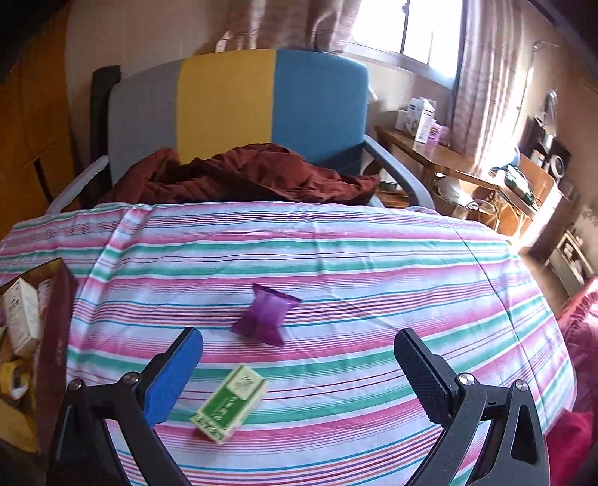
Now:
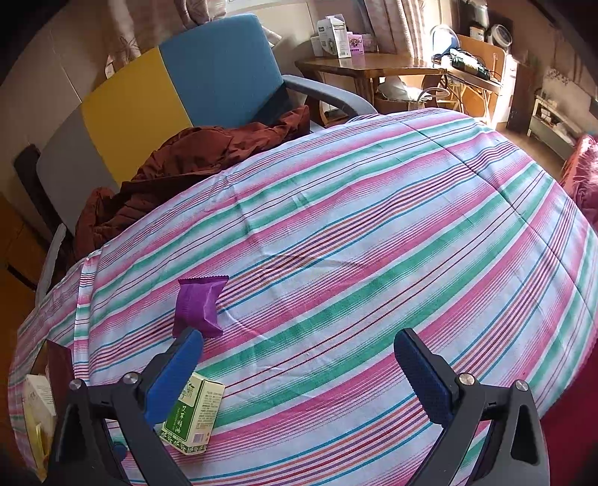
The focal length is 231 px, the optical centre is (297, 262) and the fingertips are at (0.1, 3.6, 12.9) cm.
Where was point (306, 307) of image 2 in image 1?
[356, 349]
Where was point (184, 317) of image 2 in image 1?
[257, 318]
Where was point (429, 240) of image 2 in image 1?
[450, 331]
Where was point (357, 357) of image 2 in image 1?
[384, 397]
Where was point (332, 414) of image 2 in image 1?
[355, 435]
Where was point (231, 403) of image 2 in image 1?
[270, 406]
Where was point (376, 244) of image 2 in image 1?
[415, 321]
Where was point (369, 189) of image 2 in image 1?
[419, 277]
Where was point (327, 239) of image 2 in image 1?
[381, 304]
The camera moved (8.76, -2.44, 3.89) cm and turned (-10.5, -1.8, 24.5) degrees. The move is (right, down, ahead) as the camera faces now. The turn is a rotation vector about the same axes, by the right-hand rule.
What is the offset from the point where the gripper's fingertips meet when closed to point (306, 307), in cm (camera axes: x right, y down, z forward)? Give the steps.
In image 1: (356, 349)
Lens distortion: too large to triangulate
Depth: about 20.2 cm
Right of the camera: about 0.8 cm
Down from the camera: about 4.1 cm
Offset = (right, down, depth) - fingertips = (0.8, 4.1, 20.2) - (0.1, 3.6, 12.9) = (0.7, 0.5, 7.3) cm
Would the fingertips close on that exact spot? no
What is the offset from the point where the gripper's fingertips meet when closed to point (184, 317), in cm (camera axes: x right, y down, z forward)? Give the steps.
In image 1: (257, 318)
Lens distortion: too large to triangulate
Depth: about 18.6 cm
Right of the camera: about -10.3 cm
Down from the camera: about 5.0 cm
Offset = (right, down, depth) - fingertips = (-10.3, 5.0, 18.6) - (0.1, 3.6, 12.9) = (-10.4, 1.4, 5.7) cm
Would the fingertips close on that exact spot? no
